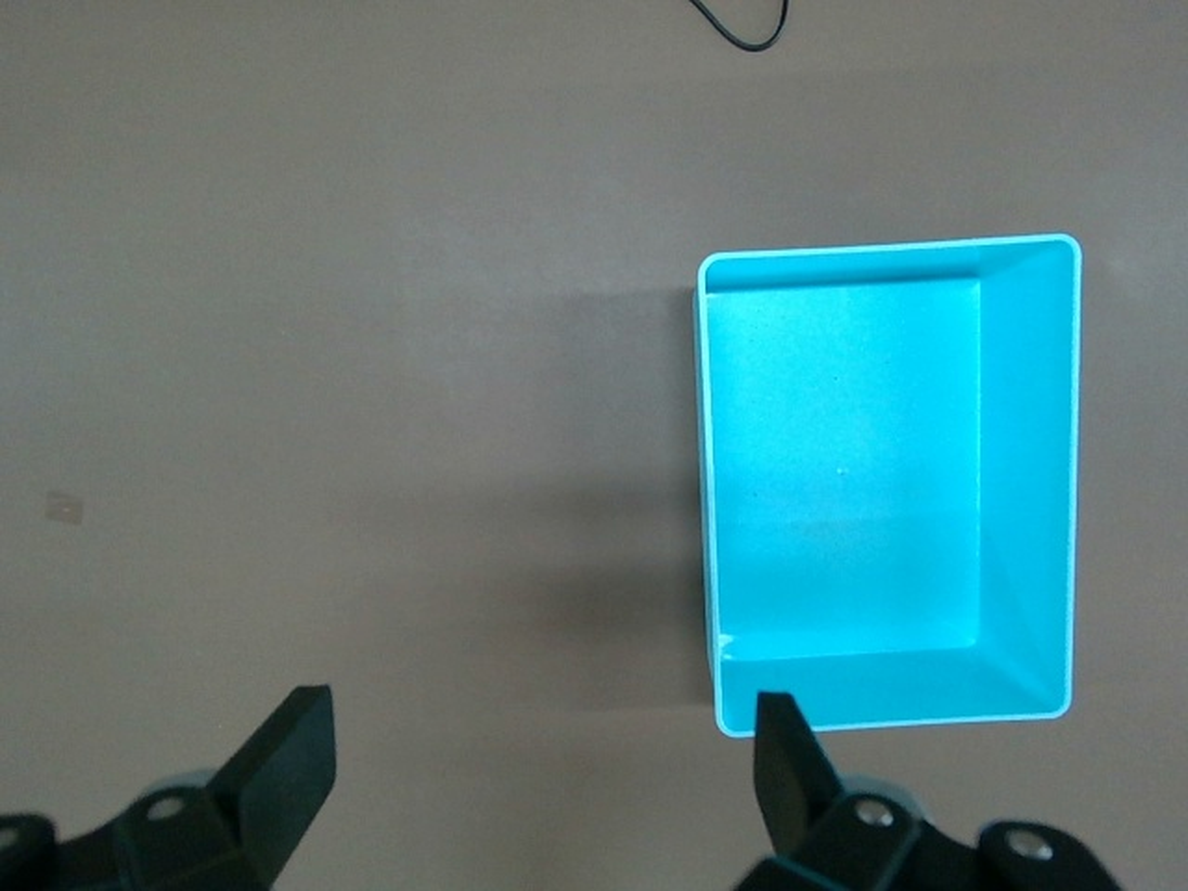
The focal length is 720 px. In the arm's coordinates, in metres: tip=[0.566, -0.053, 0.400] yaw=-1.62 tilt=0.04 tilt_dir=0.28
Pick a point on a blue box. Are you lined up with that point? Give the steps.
Blue box: pixel (890, 251)
Where the gripper would land: (586, 482)
Gap right in the image ≈ 0.197 m
Gap up in the image ≈ 0.159 m
Image right, in the arm's axes = (cos(yaw), sin(yaw)) = (cos(-1.62), sin(-1.62)) = (-0.049, -0.999)
Image up, in the arm's axes = (-sin(yaw), cos(yaw)) = (0.999, -0.049)
Move = gap right · image right + gap up · image up = 0.197 · (-0.049, -0.999) + 0.159 · (0.999, -0.049) = (0.149, -0.205) m
Goal = tip + move = (0.566, -0.053) + (0.149, -0.205) = (0.715, -0.258) m
Distance to move = √(0.149² + (-0.205)²) = 0.253 m
Lined up (within 0.02 m)? 0.253 ≥ 0.02, so no
